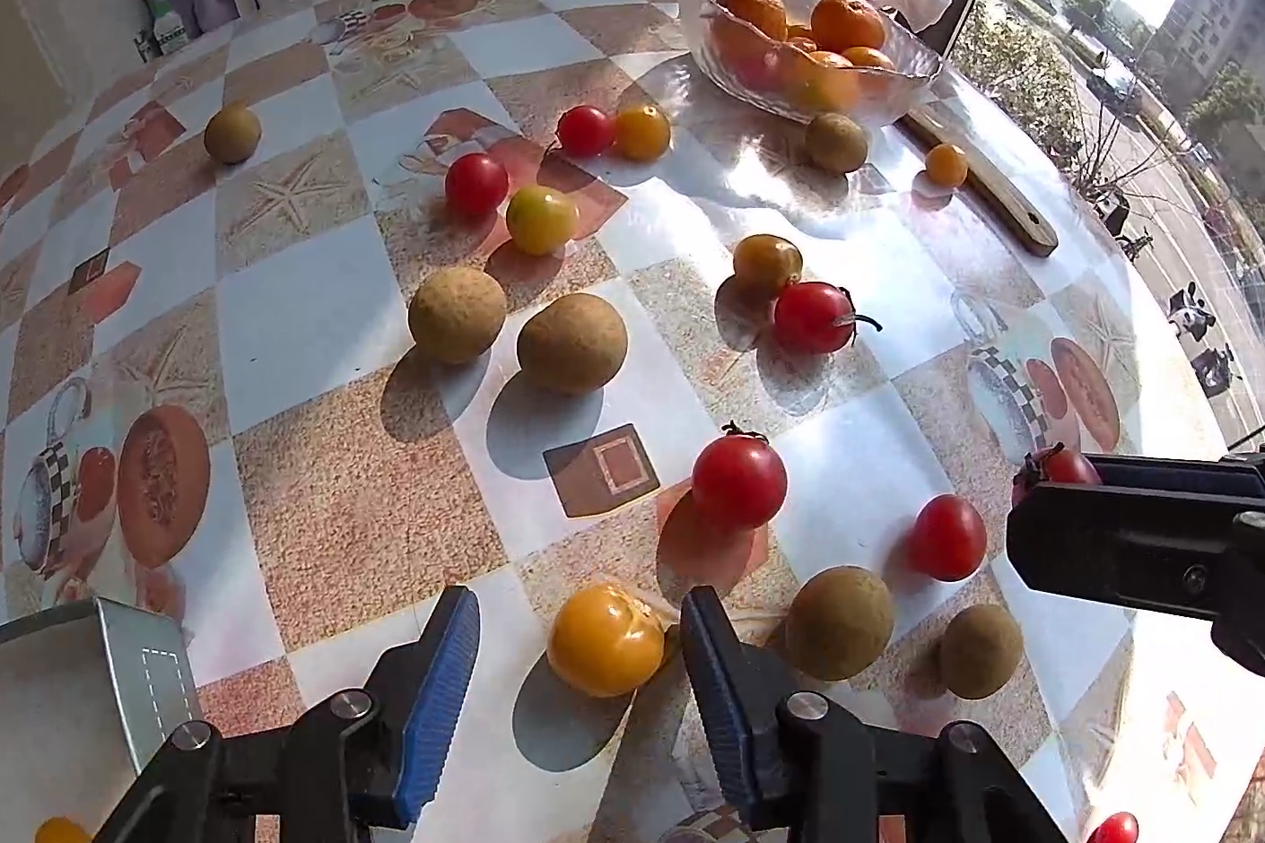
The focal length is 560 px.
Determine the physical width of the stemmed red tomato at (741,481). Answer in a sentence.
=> To fit around the stemmed red tomato at (741,481), the fingers should spread 2.2 cm.
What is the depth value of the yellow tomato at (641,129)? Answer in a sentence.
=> In this image, the depth of the yellow tomato at (641,129) is roughly 17.3 cm.
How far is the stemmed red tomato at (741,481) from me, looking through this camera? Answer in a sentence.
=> The stemmed red tomato at (741,481) sits 12.1 cm from the camera.
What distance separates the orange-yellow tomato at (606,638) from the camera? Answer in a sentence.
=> The orange-yellow tomato at (606,638) has a depth from the camera of 10.5 cm.
